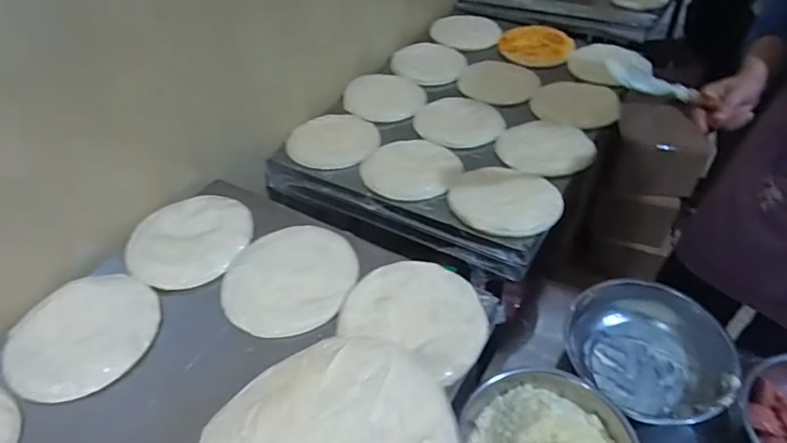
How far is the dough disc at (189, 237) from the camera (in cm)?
86.0
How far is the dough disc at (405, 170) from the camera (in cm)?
105.8
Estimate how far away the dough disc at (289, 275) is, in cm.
79.5
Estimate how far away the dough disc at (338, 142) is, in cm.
115.2
